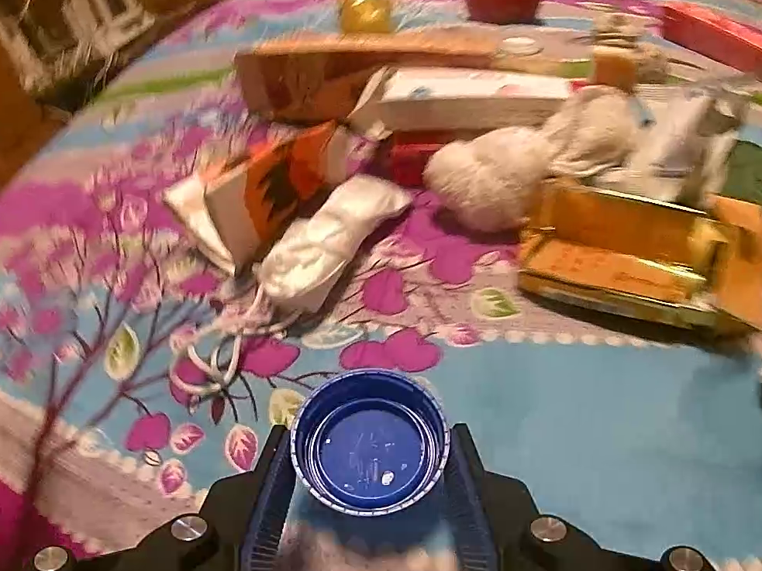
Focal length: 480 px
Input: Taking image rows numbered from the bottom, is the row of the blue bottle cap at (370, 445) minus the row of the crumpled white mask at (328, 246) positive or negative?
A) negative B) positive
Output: A
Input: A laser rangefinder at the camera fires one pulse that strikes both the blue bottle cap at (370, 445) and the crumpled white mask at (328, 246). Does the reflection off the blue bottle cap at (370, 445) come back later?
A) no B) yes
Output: A
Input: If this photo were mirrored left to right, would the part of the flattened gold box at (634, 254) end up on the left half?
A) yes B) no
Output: A
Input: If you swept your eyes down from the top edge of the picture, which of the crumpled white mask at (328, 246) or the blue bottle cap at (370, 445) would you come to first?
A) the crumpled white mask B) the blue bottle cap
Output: A
